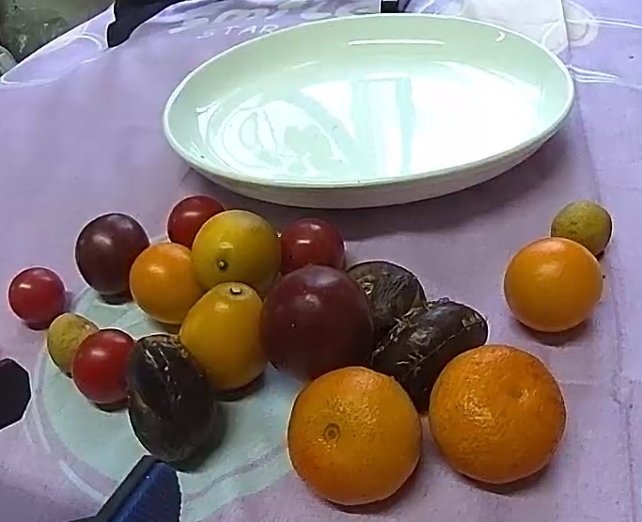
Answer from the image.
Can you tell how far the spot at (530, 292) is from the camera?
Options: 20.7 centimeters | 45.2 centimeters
20.7 centimeters
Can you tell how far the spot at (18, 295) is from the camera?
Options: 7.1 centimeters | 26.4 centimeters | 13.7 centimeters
26.4 centimeters
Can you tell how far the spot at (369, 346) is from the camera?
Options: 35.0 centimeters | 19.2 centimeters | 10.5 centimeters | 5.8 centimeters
19.2 centimeters
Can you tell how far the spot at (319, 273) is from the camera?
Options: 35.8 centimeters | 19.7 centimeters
19.7 centimeters
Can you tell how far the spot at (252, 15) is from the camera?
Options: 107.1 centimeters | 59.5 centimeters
59.5 centimeters
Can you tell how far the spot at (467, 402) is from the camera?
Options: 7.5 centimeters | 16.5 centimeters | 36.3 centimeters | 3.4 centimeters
16.5 centimeters
